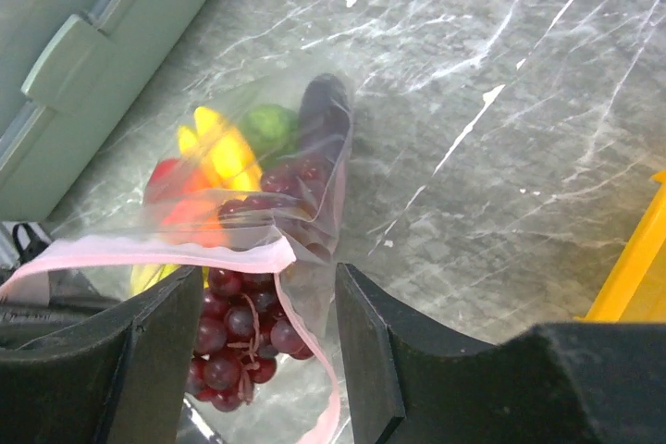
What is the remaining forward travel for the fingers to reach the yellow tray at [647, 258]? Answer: 2.6 in
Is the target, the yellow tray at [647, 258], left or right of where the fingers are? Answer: right
